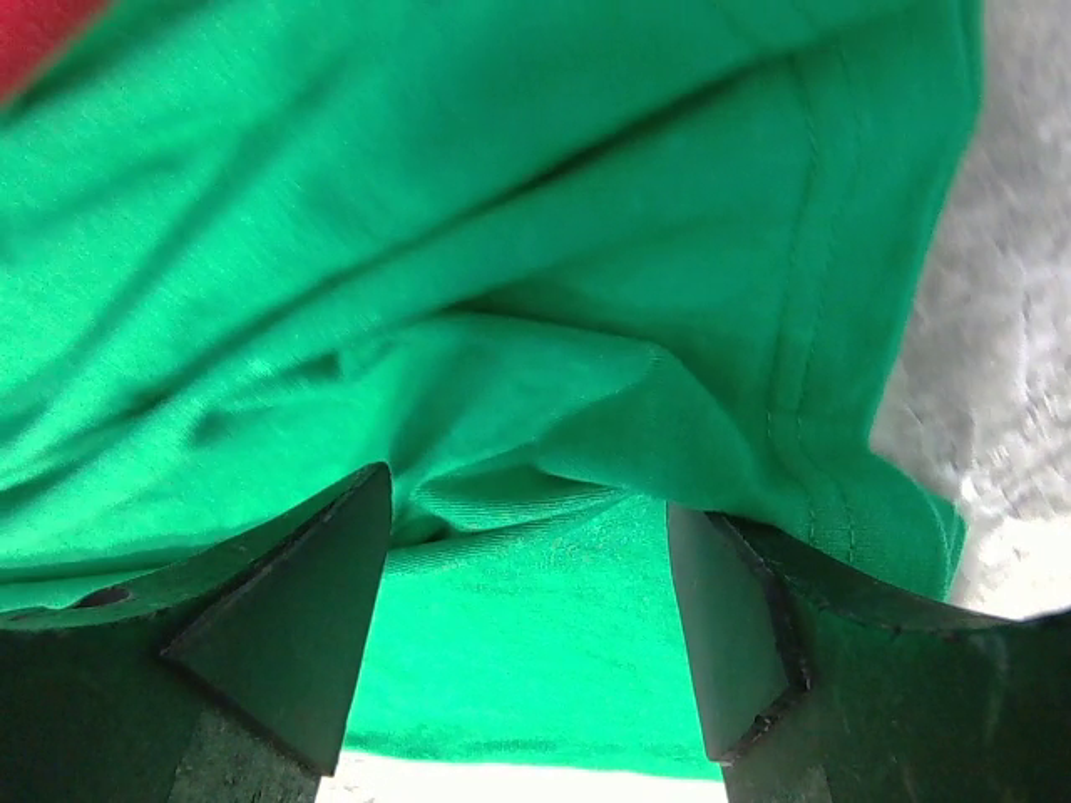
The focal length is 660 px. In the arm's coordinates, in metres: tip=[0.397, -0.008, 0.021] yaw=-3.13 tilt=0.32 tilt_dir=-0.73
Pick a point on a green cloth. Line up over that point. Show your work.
Green cloth: at (574, 260)
Spot straight below the gripper: (525, 479)
Error right in the picture ≈ 0.011 m
Error up in the picture ≈ 0.056 m
Picture right, in the arm's axes = (cos(yaw), sin(yaw)) = (cos(-3.13), sin(-3.13)) = (-1.000, -0.012)
Picture up, in the arm's axes = (-sin(yaw), cos(yaw)) = (0.012, -1.000)
Move = error right × picture right + error up × picture up = 0.011 × (-1.000, -0.012) + 0.056 × (0.012, -1.000) = (-0.010, -0.056) m
New position = tip + move = (0.397, -0.008) + (-0.010, -0.056) = (0.387, -0.064) m
Distance to move = √((-0.010)² + (-0.056)²) = 0.057 m
Already lined up (within 0.02 m)? 0.057 ≥ 0.02, so no
